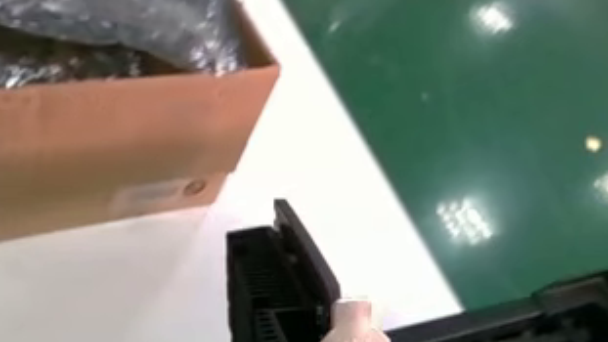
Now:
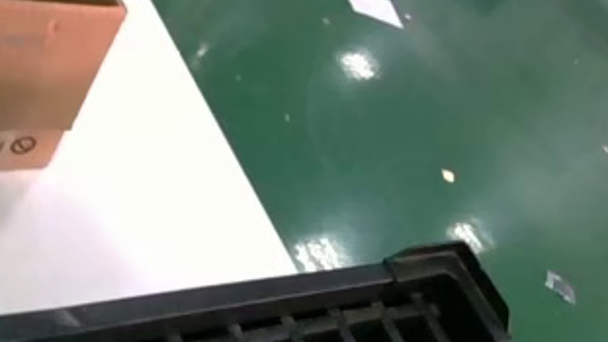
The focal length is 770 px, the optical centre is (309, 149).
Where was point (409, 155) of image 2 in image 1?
[551, 122]
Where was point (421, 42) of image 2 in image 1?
[559, 1]
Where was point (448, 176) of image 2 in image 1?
[593, 145]
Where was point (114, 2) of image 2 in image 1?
[268, 62]
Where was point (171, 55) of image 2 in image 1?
[316, 77]
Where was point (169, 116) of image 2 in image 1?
[318, 140]
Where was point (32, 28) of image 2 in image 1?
[200, 95]
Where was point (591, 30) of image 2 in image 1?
out of view
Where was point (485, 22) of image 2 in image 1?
out of view
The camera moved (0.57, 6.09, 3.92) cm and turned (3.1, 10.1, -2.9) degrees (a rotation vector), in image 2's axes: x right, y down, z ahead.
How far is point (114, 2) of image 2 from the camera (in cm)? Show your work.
Match in image 1: (268, 62)
Lens distortion: small
Without the rotation = (268, 62) rotated by (-3.1, -10.1, 2.9) degrees = (133, 97)
Shift in y = 97 - 2 = 95 px
Pixels from centre = 97 - 149 = -52 px
Depth = (focal length * move down - pixels from centre * move ahead) / shift = (770 * 6.09 - (-52) * 3.92) / 95 = (4689.3 - (-203.84)) / 95 = 4893.14 / 95 = 51.5 cm
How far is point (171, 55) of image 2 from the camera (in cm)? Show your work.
Match in image 1: (316, 77)
Lens distortion: small
Without the rotation = (316, 77) rotated by (-3.1, -10.1, 2.9) degrees = (182, 115)
Shift in y = 115 - 55 = 60 px
Pixels from centre = 115 - 149 = -34 px
Depth = (focal length * move down - pixels from centre * move ahead) / shift = (770 * 6.09 - (-34) * 3.92) / 60 = (4689.3 - (-133.28)) / 60 = 4822.58 / 60 = 80.4 cm
